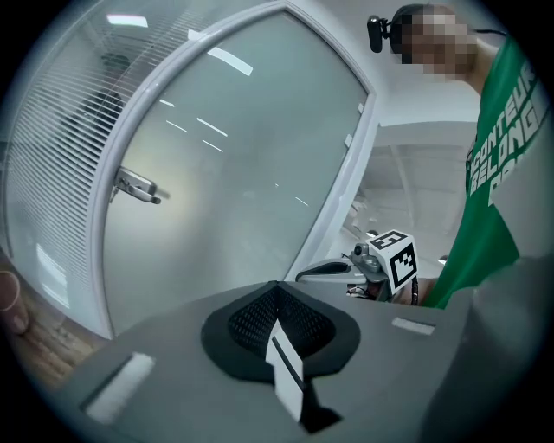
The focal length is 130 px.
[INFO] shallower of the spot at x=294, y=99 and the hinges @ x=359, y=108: the spot at x=294, y=99
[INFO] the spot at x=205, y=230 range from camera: 17.6 inches
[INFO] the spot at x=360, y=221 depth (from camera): 130.7 inches
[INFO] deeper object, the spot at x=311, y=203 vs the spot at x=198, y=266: the spot at x=311, y=203
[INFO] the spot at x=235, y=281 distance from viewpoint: 21.6 inches
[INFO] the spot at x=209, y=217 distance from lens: 17.4 inches
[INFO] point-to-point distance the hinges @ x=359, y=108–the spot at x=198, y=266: 49.2 inches
